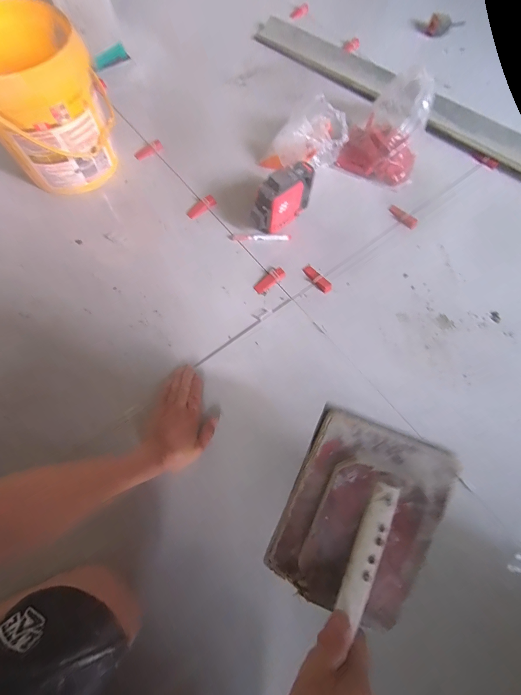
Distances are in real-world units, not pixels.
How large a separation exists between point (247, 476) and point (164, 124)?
1246 mm

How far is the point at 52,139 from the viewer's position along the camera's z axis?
23.80 inches

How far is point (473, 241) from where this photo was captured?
0.73 m

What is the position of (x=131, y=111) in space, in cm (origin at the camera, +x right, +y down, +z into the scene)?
(-43.5, -79.5, 104.0)

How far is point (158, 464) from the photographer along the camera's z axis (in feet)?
1.54

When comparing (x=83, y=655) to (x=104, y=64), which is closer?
(x=83, y=655)

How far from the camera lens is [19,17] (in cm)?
59.0

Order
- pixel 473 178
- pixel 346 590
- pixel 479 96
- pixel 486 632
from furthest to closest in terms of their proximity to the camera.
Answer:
pixel 479 96 > pixel 486 632 > pixel 473 178 > pixel 346 590

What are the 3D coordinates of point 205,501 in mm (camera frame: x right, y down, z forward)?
(-99, 278, 556)

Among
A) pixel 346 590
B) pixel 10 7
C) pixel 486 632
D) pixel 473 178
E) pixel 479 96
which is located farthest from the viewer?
pixel 479 96

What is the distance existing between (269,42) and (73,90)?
694 millimetres

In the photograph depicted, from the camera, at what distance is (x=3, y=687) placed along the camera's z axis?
307 mm

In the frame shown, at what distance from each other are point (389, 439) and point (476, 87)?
4.335 ft

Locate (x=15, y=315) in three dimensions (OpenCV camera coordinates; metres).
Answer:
(-0.487, -0.064, 0.613)

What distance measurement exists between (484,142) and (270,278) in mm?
723

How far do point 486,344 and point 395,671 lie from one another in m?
1.12

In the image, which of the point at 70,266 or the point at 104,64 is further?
the point at 104,64

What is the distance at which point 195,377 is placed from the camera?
575 mm

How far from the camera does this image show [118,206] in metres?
0.73

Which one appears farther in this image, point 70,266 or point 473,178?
point 473,178

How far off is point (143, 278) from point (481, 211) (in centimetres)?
82.5

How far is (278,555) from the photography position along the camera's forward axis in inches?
14.48

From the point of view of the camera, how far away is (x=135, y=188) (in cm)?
75.6
